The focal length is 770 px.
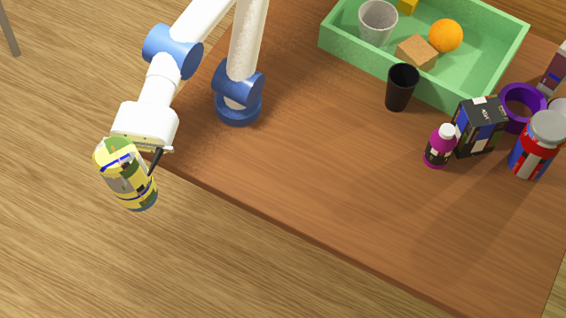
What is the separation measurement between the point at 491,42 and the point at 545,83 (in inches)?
6.95

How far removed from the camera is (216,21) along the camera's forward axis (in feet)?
4.343

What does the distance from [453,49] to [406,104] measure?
0.177m

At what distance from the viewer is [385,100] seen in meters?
1.612

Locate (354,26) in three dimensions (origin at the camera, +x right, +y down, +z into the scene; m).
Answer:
(0.161, -0.300, 1.728)

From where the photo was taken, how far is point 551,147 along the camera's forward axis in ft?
4.715

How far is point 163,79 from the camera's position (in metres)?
1.300

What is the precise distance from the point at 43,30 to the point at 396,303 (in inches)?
55.98

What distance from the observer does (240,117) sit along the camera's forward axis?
155.1 cm

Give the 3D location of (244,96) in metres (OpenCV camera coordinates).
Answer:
(-0.075, -0.121, 1.487)

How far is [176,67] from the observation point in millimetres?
1320

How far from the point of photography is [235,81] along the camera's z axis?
4.877 ft

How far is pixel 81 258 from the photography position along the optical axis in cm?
210.8

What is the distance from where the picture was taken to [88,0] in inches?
101.42

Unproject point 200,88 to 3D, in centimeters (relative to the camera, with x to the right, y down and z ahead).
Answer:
(-17.4, -15.0, 162.4)
